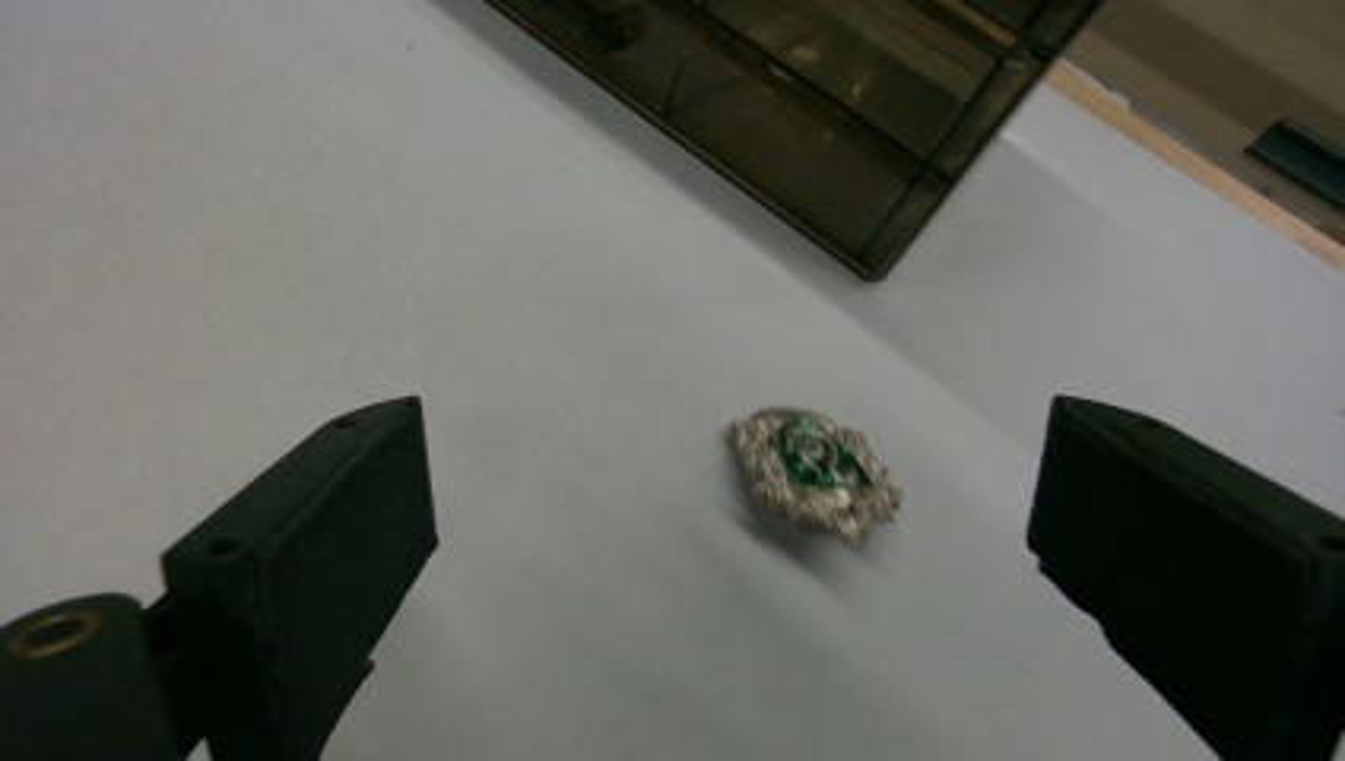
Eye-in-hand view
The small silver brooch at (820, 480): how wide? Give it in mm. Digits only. 36
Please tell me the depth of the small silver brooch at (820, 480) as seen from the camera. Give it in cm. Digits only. 13.9
